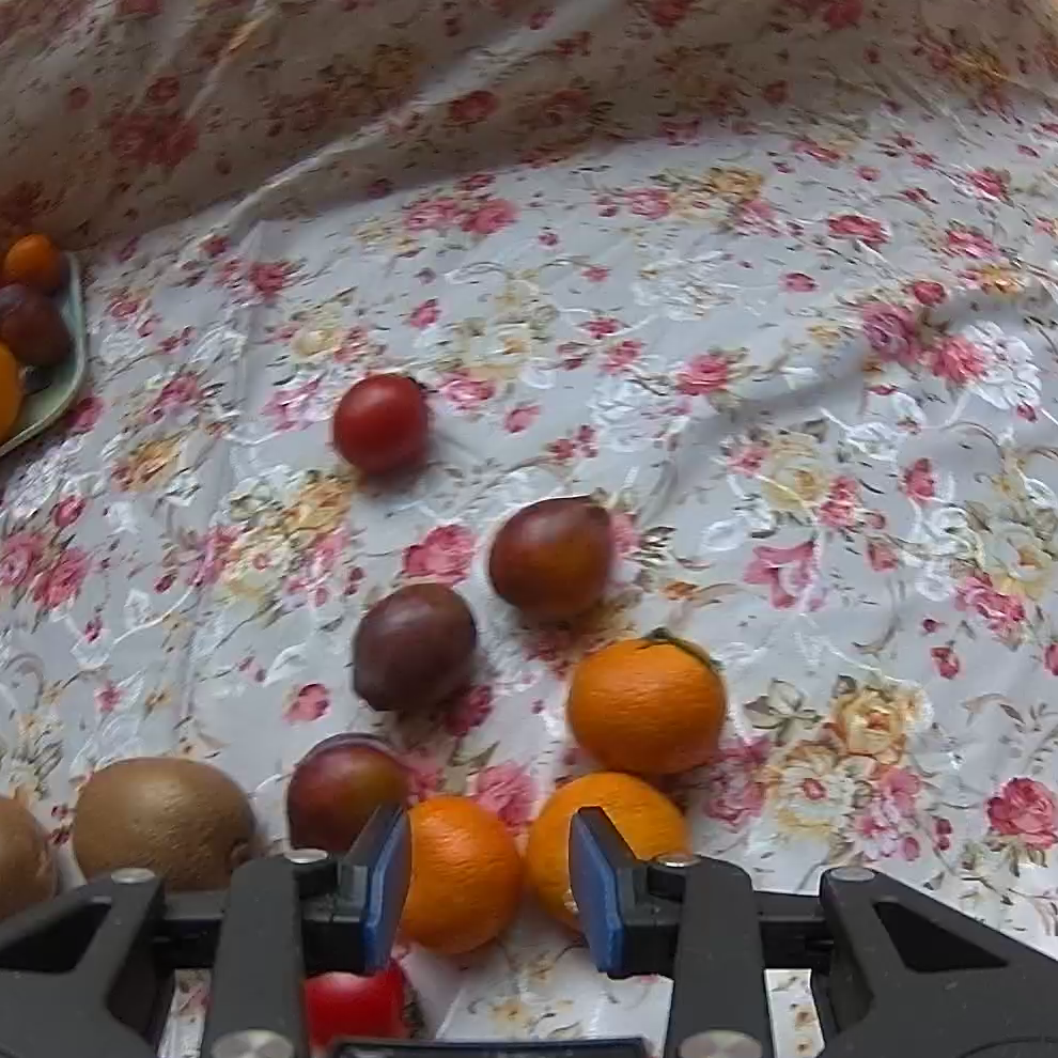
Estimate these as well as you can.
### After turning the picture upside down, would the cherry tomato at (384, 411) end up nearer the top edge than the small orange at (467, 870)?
No

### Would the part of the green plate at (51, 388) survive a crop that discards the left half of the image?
No

